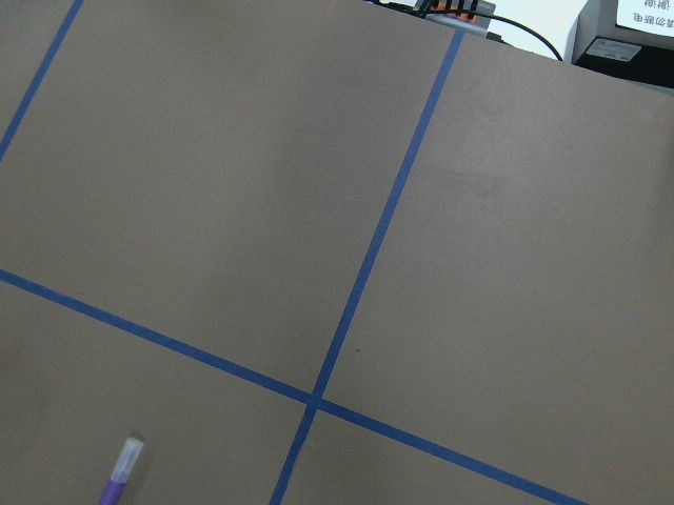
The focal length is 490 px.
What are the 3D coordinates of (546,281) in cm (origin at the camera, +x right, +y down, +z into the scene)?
(19.6, 2.9, 45.5)

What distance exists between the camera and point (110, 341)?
463mm

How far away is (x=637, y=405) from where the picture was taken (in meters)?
0.432

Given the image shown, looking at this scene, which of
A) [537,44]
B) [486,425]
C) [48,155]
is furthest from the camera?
[537,44]

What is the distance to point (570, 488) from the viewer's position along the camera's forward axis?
0.422 metres

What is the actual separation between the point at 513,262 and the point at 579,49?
300 millimetres

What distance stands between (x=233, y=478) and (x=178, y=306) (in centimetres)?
16.5

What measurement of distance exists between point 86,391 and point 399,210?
342mm

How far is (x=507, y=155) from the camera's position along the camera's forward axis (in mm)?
479

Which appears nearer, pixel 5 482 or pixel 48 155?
pixel 5 482

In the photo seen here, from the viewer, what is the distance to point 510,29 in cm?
59.0

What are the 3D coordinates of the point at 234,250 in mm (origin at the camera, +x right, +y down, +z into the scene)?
(-100, 0, 473)

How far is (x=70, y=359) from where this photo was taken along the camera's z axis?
46.1 centimetres

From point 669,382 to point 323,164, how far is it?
376mm

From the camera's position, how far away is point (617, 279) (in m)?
0.453

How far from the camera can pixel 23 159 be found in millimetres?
500

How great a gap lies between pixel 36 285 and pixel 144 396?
6.13 inches

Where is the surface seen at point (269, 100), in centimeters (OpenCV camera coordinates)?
(-7.0, -15.5, 50.0)

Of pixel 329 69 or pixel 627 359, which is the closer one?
pixel 627 359

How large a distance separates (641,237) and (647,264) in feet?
0.086

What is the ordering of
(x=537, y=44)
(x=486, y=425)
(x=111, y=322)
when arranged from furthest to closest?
(x=537, y=44), (x=111, y=322), (x=486, y=425)

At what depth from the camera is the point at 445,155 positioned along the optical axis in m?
0.482

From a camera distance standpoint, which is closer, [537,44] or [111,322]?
[111,322]
